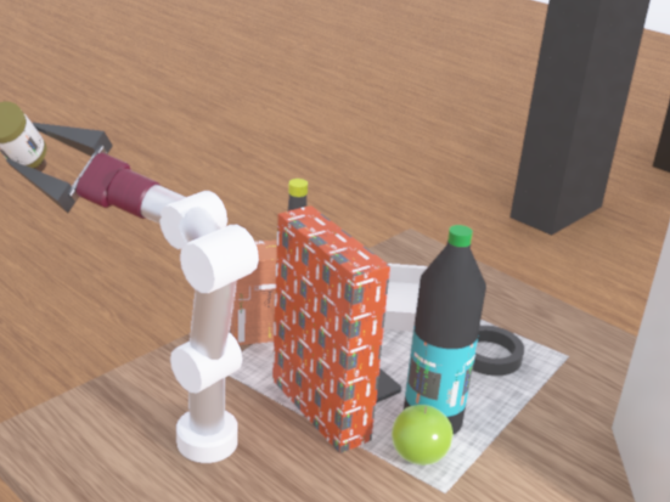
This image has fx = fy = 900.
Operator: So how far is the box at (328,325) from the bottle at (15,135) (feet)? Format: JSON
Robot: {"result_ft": 1.7}
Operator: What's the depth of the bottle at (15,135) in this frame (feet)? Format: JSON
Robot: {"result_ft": 4.1}
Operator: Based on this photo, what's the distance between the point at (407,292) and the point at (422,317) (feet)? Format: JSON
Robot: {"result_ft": 1.3}
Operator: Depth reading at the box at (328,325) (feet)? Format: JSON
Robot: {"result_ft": 3.9}
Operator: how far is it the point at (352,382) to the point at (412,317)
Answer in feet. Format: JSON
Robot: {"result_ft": 1.1}
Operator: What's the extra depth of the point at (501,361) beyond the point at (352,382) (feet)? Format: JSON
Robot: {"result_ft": 0.7}
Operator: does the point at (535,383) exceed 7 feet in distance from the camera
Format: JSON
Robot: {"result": false}
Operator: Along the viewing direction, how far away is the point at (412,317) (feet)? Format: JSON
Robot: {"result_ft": 4.9}
